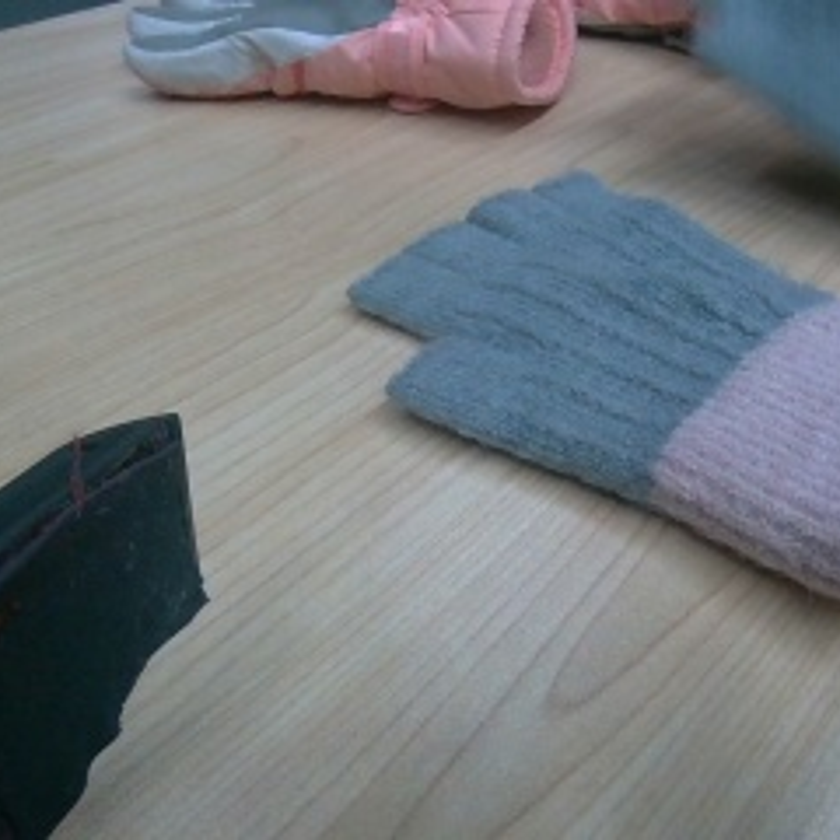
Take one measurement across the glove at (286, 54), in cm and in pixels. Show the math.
Physical size ~ 19.1 cm
Endpoints: (127, 54), (572, 54)
Apparent size = 572 - 127 = 445 px
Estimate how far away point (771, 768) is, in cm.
12.0
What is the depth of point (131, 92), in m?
0.35
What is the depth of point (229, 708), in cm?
12.9
